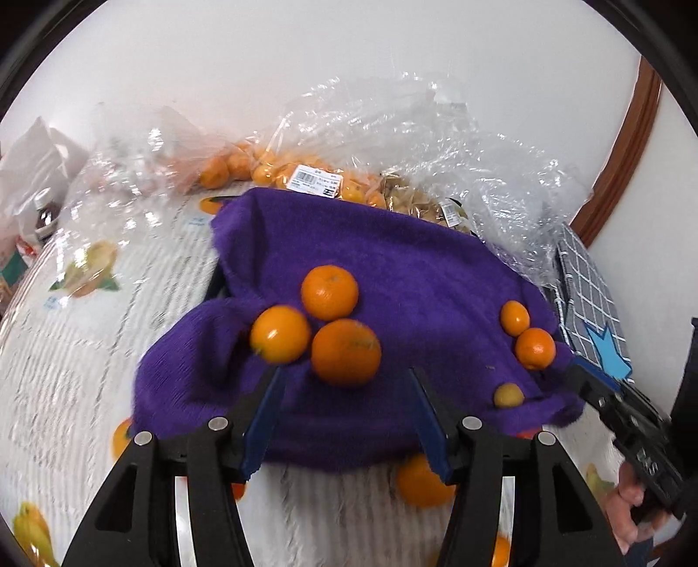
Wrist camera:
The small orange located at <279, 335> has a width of 3.3 cm.
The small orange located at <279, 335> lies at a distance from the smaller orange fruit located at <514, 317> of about 22.2 cm.
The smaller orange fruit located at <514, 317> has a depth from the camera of 22.9 cm.
